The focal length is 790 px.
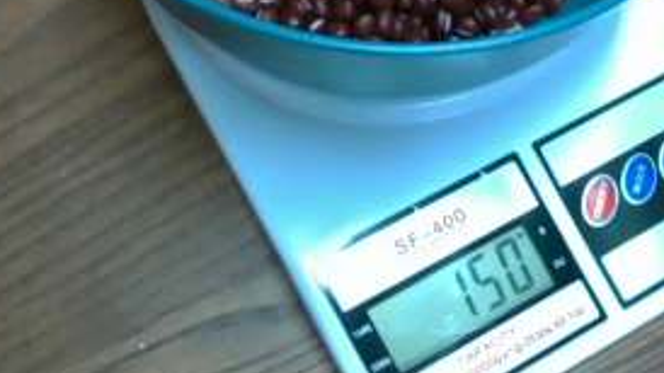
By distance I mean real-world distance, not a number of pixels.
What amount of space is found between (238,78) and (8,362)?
0.342 feet

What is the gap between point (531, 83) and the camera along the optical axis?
0.231 meters

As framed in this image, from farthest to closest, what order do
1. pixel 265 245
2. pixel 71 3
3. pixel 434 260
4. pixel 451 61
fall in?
1. pixel 71 3
2. pixel 265 245
3. pixel 434 260
4. pixel 451 61

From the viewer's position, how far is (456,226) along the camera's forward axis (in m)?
0.222

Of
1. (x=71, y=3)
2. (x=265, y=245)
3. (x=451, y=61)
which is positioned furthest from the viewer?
(x=71, y=3)

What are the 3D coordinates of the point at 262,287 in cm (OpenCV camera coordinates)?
(-2.0, 3.0, 23.9)

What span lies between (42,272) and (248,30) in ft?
0.410

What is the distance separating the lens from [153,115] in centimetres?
25.6

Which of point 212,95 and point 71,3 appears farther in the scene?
point 71,3

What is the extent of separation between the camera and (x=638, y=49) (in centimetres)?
23.5

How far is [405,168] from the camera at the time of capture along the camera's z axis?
0.741ft

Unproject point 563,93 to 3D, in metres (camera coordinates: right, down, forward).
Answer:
(0.069, -0.028, 0.231)

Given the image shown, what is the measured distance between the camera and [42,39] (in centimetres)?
26.5

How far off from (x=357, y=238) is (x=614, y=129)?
0.275 ft

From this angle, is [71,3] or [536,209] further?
[71,3]

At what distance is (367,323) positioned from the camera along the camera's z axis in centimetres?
21.6

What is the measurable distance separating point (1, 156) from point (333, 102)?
0.110m

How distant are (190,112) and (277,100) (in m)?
0.045

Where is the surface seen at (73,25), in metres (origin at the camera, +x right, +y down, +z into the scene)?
(-0.080, -0.050, 0.266)

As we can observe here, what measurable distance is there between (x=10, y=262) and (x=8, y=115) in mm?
47

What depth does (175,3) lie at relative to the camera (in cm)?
16.0

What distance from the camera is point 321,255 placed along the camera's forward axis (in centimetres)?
22.1
